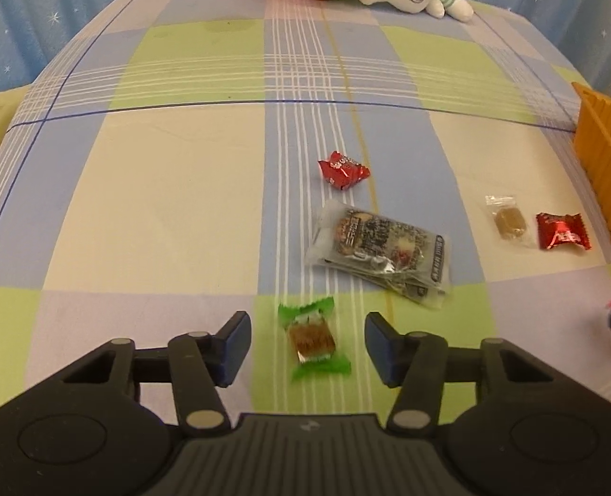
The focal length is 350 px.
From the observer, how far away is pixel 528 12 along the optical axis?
60.4cm

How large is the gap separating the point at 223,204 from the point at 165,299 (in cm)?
7.4

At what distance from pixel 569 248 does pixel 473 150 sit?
119 millimetres

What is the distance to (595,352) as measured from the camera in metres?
0.19

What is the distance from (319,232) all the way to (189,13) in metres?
0.38

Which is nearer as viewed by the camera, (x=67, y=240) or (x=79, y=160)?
(x=67, y=240)

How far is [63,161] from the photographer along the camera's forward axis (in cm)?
23.9

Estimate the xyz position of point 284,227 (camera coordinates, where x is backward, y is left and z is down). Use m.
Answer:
(-0.223, 0.013, -0.013)

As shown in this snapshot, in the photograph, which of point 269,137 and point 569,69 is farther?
point 569,69

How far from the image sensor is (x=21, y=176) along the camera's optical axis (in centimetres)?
22.9

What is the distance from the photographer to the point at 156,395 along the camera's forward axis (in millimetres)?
164

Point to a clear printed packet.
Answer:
(382,248)

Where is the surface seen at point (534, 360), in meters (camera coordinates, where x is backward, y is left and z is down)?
(-0.075, -0.060, 0.030)

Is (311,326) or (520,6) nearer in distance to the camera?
(311,326)

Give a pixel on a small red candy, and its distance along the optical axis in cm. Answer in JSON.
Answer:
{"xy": [342, 170], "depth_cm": 23.2}

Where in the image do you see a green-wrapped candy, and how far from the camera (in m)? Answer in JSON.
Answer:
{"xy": [313, 339], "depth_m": 0.175}

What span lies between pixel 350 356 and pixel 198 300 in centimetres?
9.0

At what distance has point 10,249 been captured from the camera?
196 mm

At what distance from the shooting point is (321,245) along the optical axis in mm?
197

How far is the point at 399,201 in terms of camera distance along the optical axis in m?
0.24

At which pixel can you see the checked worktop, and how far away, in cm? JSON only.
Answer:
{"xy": [128, 199], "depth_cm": 22.5}
